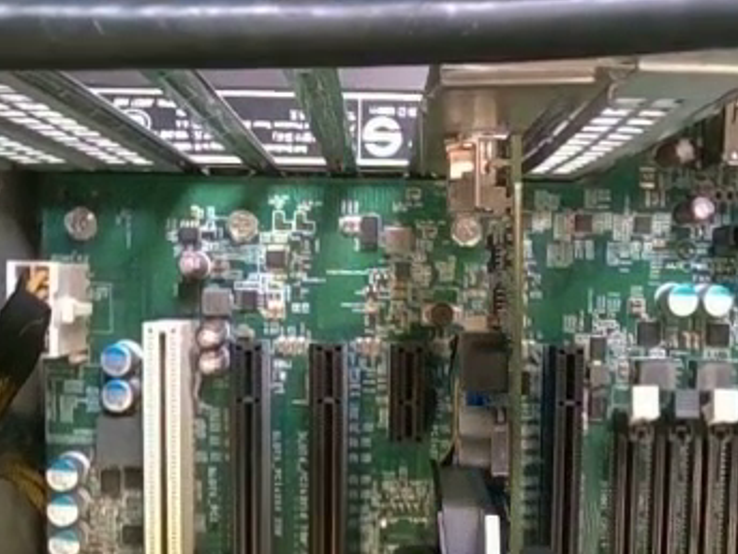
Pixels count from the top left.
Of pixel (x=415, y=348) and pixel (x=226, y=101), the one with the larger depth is pixel (x=415, y=348).
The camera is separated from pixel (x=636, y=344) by twenty-two centimetres.
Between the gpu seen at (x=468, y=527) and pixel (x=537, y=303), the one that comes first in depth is the gpu seen at (x=468, y=527).
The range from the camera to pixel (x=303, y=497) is twenty-two centimetres.
